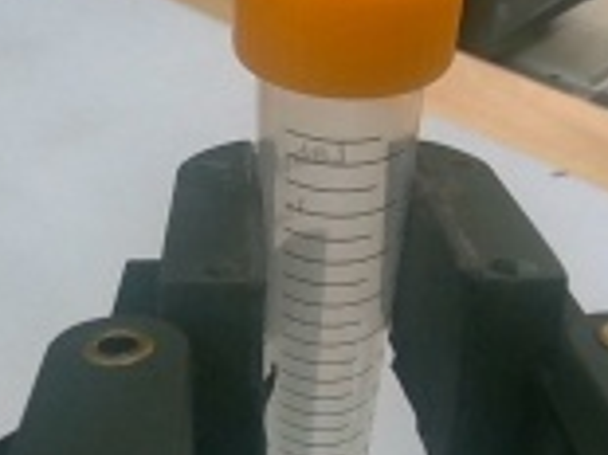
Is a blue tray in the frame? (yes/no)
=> no
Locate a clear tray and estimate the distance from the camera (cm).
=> No clear tray in view, so I can't say.
